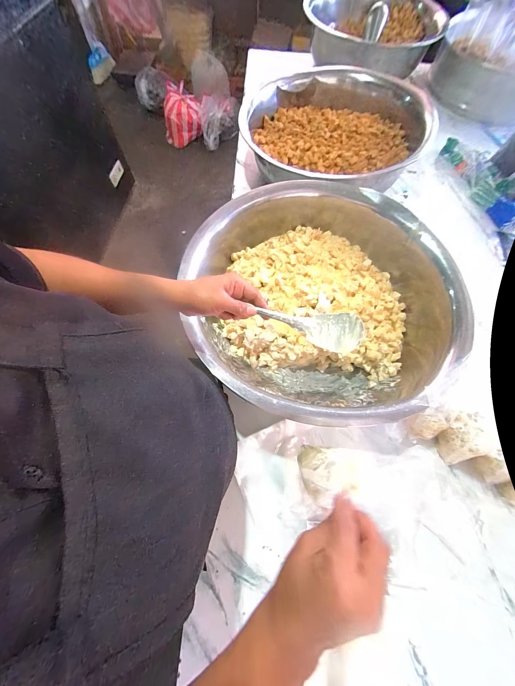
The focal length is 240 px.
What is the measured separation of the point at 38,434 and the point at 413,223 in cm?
72.3

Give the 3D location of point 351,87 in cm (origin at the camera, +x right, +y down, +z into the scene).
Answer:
(32.7, -87.8, 84.7)

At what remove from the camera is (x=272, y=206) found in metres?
0.61

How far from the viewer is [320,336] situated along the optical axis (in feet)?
1.16

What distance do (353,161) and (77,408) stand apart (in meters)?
0.88

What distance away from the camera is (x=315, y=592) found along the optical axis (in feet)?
0.58

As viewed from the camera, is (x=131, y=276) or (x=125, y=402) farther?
(x=131, y=276)

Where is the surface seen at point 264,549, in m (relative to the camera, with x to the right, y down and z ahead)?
(0.015, 0.389, 0.452)

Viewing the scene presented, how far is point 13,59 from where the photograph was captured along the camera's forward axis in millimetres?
1086

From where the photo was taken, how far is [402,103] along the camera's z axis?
2.541ft

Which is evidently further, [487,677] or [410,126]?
[410,126]

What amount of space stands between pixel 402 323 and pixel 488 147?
0.98 metres

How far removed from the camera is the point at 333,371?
585 mm

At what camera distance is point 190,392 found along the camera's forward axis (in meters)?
0.25

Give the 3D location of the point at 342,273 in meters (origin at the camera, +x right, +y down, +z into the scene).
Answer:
(0.200, -0.161, 0.570)

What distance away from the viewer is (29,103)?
1.27 metres

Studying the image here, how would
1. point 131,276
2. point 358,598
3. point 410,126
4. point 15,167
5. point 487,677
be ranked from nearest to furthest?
point 358,598 < point 131,276 < point 487,677 < point 410,126 < point 15,167

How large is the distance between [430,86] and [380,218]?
104.5 centimetres

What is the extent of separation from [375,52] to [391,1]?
1.479 ft

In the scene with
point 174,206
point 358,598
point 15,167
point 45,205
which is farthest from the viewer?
point 174,206

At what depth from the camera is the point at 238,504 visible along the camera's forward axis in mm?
475

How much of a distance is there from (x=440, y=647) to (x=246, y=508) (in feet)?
1.26

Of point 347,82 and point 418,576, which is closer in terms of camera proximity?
point 418,576
